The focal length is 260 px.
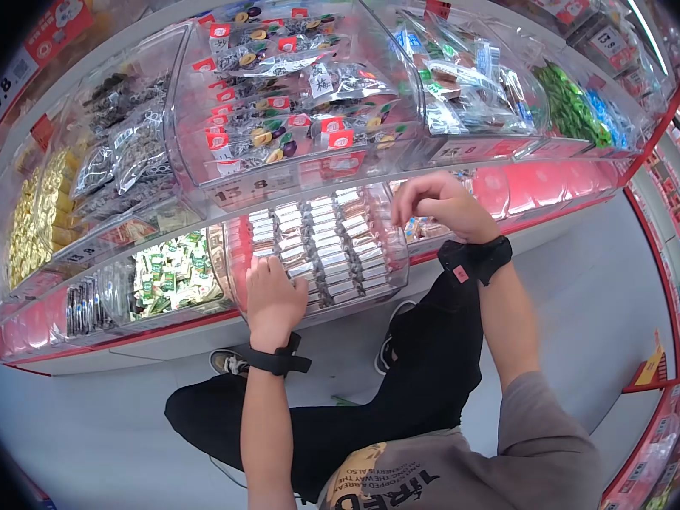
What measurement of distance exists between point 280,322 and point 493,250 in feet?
0.884

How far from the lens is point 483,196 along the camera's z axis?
0.508 meters

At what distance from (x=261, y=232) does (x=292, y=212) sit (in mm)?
72

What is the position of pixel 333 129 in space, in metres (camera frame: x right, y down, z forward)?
(-0.008, -0.127, 0.242)

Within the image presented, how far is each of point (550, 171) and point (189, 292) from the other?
40.66 inches

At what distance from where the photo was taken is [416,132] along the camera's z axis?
0.849 ft

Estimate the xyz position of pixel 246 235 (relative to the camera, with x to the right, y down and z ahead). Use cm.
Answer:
(-17.9, -3.7, 47.5)

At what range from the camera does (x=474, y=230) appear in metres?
0.267

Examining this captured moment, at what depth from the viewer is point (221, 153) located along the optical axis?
24.9 cm

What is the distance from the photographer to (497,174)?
1.680ft

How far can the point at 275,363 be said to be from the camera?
0.292 m

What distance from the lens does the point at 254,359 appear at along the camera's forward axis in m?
0.295

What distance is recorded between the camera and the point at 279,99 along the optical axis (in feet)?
0.857

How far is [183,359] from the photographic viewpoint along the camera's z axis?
2.454 ft

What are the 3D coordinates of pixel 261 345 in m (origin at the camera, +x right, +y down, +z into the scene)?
(-0.098, 0.111, 0.299)

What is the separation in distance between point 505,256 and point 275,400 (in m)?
0.332

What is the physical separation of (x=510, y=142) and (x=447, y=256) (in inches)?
8.21
